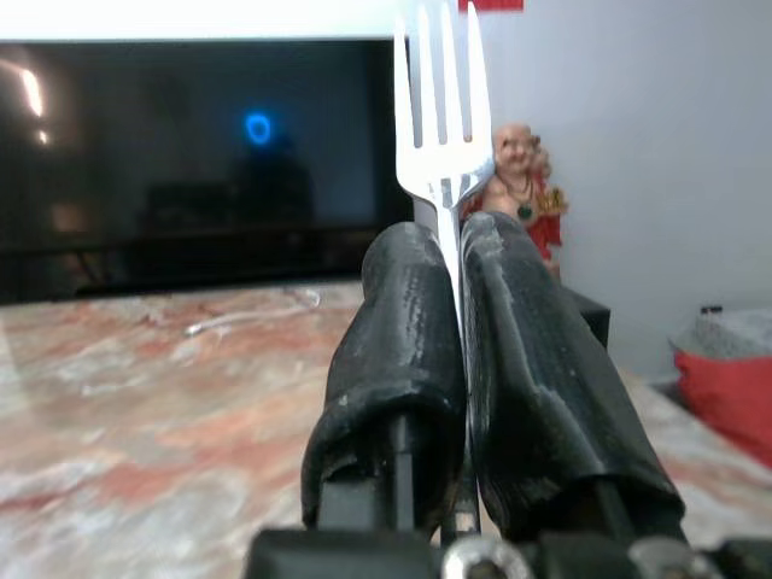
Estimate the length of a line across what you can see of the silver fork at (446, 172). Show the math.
Real span ≈ 2.2 cm
Endpoints: (397, 176), (493, 169)
Apparent span = √((493 − 397)² + (176 − 169)²) = 96 px
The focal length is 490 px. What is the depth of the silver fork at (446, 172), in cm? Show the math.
Distance from the camera = focal length × real span ÷ apparent span = 490 × 2.2 ÷ 96 = 11.2 cm
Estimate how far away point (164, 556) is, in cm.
28.2
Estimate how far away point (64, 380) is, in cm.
52.8
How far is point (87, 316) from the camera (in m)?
0.762
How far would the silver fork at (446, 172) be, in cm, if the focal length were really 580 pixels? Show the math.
Distance from the camera = focal length × real span ÷ apparent span = 580 × 2.2 ÷ 96 = 13.3 cm
